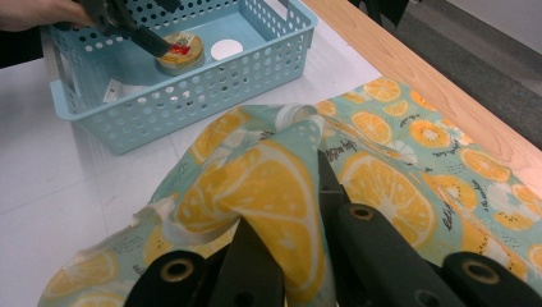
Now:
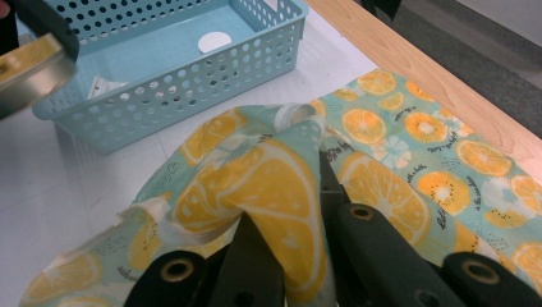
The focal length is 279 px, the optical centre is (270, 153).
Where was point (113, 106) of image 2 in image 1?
[130, 109]
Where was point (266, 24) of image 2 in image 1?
[275, 32]
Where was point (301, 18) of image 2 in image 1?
[310, 28]
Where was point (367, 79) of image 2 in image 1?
[373, 86]
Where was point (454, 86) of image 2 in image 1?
[456, 96]
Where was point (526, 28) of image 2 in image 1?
[529, 38]
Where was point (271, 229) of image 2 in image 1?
moved
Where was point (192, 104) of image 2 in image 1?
[204, 108]
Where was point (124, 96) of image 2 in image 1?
[141, 100]
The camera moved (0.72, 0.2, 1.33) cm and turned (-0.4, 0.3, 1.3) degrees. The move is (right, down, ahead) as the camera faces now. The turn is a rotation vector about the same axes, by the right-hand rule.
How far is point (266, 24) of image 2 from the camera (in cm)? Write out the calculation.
Match in image 1: (275, 32)
Lens distortion: small
Without the rotation = (275, 32) rotated by (0.4, -0.3, -1.3) degrees = (271, 30)
Parallax in y = 30 − 24 = 6 px, too small to triangulate
Estimated depth ≈ 39.6 cm
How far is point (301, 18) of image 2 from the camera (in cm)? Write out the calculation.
Match in image 1: (310, 28)
Lens distortion: small
Without the rotation = (310, 28) rotated by (0.4, -0.3, -1.3) degrees = (306, 25)
Parallax in y = 25 − 18 = 7 px, too small to triangulate
Estimated depth ≈ 30.9 cm
